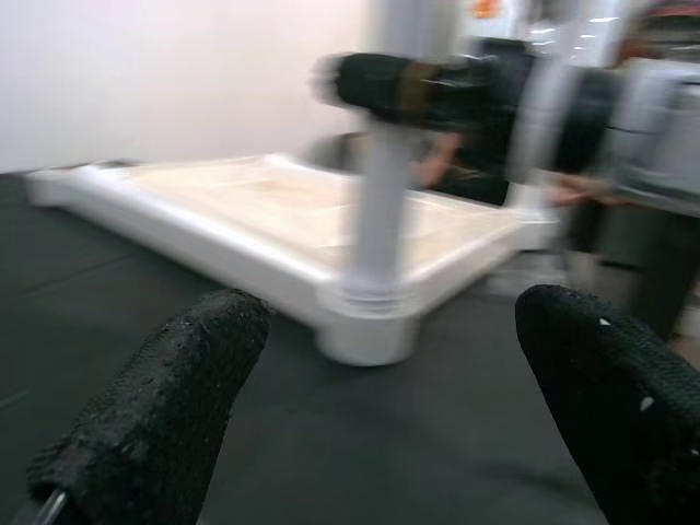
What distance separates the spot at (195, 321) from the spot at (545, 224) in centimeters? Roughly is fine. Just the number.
51
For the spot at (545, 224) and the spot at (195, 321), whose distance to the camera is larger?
spot at (545, 224)
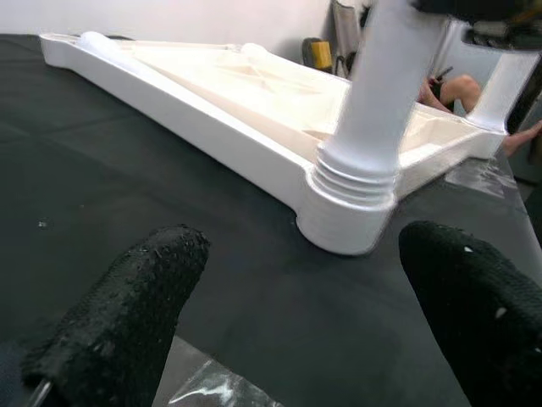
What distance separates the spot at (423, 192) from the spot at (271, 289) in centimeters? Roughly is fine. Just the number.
23
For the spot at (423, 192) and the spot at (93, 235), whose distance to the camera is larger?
spot at (423, 192)
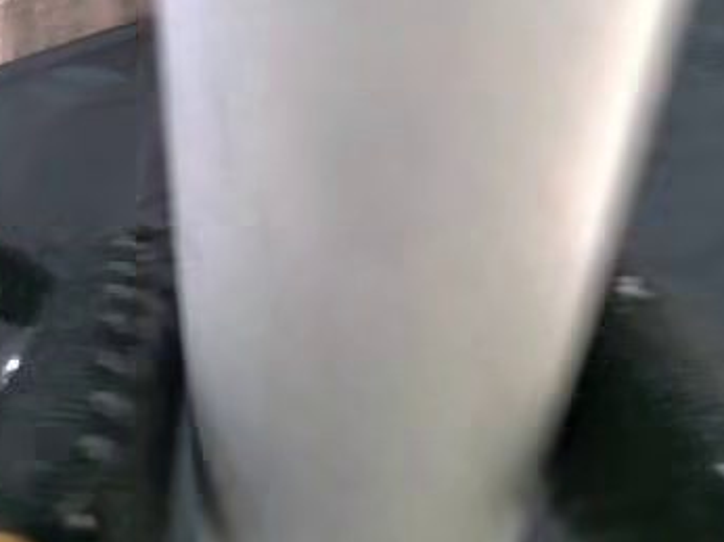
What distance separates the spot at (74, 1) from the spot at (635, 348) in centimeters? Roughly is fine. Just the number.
76
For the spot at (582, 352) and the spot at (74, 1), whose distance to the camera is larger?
spot at (74, 1)
